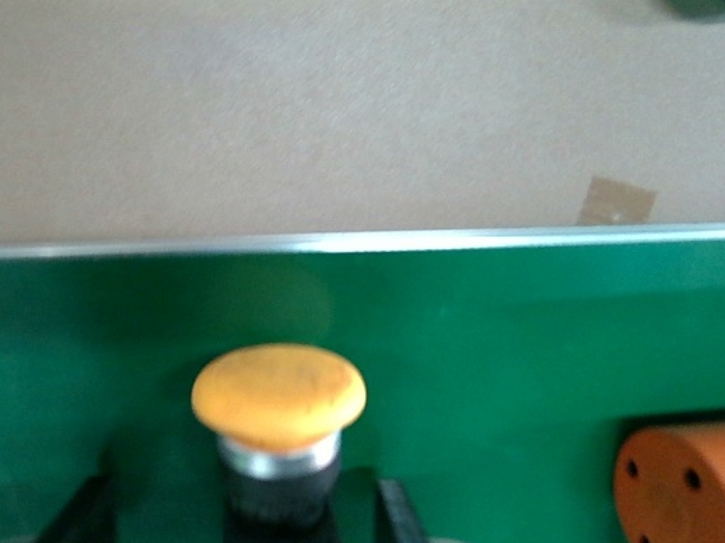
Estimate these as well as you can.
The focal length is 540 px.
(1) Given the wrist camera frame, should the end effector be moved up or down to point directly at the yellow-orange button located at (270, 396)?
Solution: Up
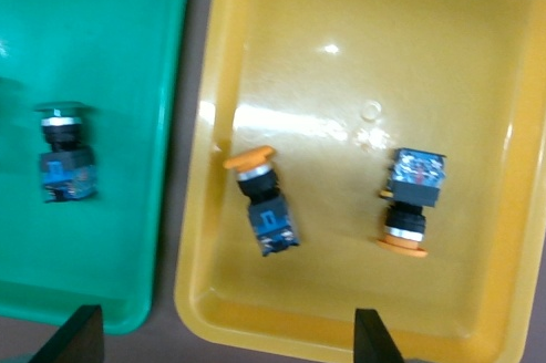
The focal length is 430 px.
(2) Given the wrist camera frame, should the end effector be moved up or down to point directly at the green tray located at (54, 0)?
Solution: Up
